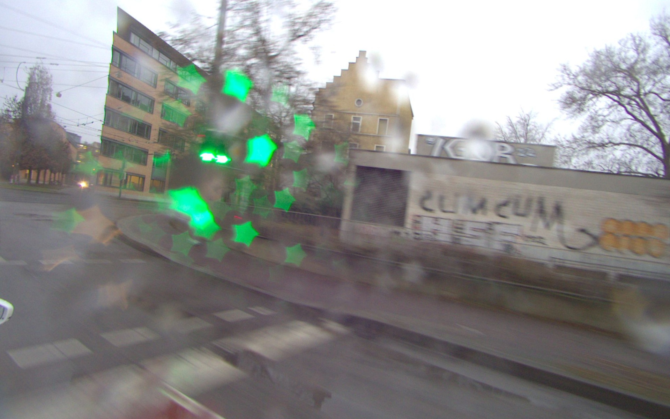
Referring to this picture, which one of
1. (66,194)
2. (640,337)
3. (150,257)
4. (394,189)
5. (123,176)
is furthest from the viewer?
(123,176)

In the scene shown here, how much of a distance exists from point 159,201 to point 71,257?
49665 millimetres

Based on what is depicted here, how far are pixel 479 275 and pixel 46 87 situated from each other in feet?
186

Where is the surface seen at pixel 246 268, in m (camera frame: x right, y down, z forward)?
(-2.22, 1.18, 8.51)

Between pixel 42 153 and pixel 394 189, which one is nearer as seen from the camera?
pixel 394 189

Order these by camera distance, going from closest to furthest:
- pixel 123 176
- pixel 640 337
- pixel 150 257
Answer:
pixel 640 337 < pixel 150 257 < pixel 123 176

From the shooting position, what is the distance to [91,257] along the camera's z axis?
287 inches

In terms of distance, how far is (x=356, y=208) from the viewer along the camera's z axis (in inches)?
756

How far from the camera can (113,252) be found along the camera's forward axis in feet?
26.5

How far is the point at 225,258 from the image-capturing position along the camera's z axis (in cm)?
924

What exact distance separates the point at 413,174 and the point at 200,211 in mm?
11465

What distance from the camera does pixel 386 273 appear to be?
308 inches

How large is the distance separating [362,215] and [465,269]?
16176 mm

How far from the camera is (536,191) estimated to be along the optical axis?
1704 cm

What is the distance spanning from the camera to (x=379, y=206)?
2317cm

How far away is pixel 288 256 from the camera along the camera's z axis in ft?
30.0

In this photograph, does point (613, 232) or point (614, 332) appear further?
point (613, 232)

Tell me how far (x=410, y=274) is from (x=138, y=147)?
160 feet

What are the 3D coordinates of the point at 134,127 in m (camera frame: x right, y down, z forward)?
(-26.77, -11.58, 45.65)

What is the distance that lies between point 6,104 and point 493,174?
45083 mm

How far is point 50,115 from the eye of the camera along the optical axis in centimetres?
4430

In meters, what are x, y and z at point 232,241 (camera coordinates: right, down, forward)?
(-3.14, 0.66, 10.44)

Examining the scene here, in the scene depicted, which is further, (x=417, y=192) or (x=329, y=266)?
(x=417, y=192)
